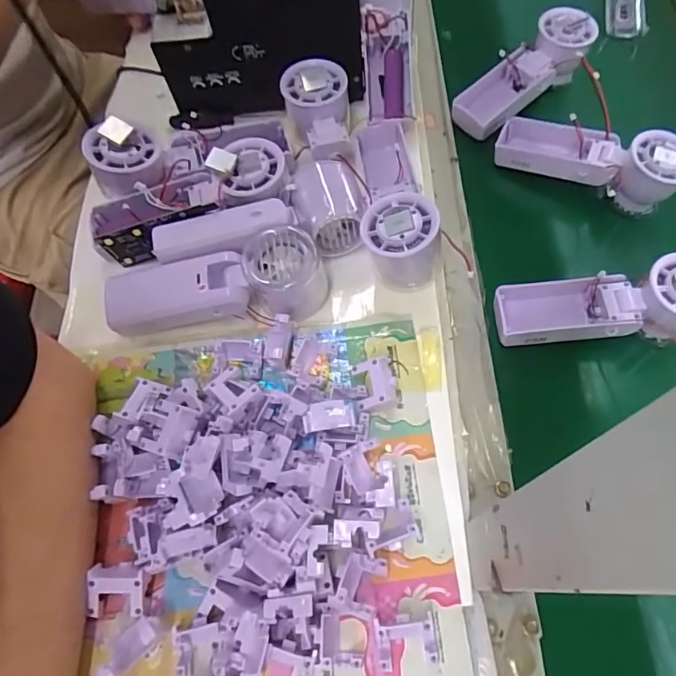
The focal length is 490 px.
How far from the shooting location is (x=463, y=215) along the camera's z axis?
437 mm

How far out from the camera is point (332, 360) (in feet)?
1.233

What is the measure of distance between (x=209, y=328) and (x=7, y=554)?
7.55 inches

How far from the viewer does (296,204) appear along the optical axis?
407 millimetres

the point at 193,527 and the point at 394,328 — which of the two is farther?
the point at 394,328

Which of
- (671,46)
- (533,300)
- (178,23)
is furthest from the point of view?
(671,46)

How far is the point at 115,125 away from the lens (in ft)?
1.390

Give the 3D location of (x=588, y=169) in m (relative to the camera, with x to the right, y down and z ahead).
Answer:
(0.226, -0.151, 0.429)

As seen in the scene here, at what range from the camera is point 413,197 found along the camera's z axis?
1.197ft

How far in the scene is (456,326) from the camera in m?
0.390

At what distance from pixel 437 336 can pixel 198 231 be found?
0.674 feet

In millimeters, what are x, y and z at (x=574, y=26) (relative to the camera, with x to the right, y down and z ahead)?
(232, -304, 472)

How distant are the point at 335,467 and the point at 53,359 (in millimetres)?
202

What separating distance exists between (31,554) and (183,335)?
17.6 centimetres

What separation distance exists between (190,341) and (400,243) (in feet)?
0.593

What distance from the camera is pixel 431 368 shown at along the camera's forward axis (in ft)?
1.193

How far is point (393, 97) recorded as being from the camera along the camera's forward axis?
48.3cm

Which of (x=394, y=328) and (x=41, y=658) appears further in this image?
(x=394, y=328)

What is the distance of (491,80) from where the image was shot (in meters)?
0.506

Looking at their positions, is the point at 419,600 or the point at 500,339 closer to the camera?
the point at 419,600

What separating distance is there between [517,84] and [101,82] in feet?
2.353

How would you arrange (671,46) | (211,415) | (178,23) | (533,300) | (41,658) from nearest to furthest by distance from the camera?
(41,658) < (211,415) < (533,300) < (178,23) < (671,46)

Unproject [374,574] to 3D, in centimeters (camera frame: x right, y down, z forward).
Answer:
(2.4, 15.1, 30.8)
